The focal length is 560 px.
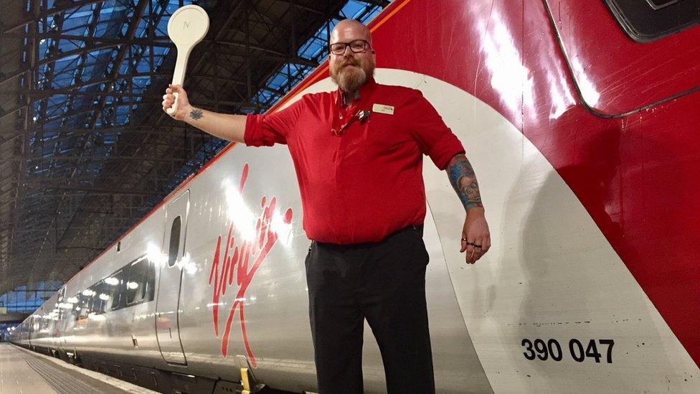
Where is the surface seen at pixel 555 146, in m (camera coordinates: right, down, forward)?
(0.55, -0.14, 1.49)

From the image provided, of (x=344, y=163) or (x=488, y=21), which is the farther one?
(x=488, y=21)

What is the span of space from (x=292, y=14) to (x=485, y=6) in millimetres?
10327

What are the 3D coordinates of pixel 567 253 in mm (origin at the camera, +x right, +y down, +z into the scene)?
(556, 145, 1431)

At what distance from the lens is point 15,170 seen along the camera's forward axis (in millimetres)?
18359

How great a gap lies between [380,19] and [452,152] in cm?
108

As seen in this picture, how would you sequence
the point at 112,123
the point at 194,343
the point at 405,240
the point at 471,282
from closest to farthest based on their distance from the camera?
the point at 405,240, the point at 471,282, the point at 194,343, the point at 112,123

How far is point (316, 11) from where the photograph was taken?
453 inches

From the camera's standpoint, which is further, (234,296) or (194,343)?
(194,343)

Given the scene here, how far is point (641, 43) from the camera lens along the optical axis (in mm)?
1326

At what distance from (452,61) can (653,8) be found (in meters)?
0.67

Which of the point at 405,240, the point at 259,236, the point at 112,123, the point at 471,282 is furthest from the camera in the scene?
the point at 112,123

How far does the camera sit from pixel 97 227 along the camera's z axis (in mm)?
32500

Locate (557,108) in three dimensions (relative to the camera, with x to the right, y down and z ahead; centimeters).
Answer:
(56, -24, 151)

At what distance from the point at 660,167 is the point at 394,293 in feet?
2.21

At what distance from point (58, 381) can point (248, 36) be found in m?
8.02

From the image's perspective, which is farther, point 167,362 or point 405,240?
point 167,362

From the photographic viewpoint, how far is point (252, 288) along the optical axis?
315 cm

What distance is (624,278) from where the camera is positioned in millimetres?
1300

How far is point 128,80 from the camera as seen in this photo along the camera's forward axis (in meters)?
14.0

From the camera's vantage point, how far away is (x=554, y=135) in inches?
59.1

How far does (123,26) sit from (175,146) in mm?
7854

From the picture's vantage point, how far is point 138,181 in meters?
24.4
